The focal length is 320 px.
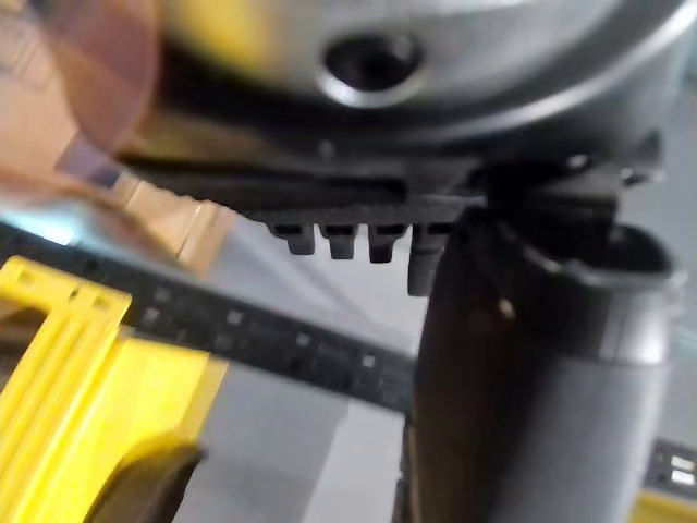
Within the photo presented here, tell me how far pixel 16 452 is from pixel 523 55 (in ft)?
1.053

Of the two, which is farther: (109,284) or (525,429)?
(109,284)

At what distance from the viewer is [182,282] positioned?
0.258 m

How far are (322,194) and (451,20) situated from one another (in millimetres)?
32

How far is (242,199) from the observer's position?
6.6 centimetres

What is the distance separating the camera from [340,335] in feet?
0.916

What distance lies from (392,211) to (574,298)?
42mm

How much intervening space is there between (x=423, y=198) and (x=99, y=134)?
0.182 ft

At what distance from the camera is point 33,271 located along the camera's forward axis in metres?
0.233

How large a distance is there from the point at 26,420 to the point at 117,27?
278 mm

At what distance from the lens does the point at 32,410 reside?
21.1cm

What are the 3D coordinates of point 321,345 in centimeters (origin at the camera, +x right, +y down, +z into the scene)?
(-3.5, 5.6, 27.4)

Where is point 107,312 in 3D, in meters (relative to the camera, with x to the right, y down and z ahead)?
(-0.186, 0.024, 0.238)

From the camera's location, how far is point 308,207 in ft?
0.224

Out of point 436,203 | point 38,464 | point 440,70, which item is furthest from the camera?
point 38,464

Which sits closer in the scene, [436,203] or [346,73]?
[346,73]

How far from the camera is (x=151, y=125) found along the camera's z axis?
50mm

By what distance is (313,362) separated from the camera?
271 mm

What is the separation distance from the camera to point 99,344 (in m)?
0.231

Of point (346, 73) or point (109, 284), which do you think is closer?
point (346, 73)

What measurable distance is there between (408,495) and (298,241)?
79mm

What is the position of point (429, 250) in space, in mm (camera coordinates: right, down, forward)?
(21, -9, 103)

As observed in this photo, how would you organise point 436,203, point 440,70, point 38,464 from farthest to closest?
point 38,464 → point 436,203 → point 440,70
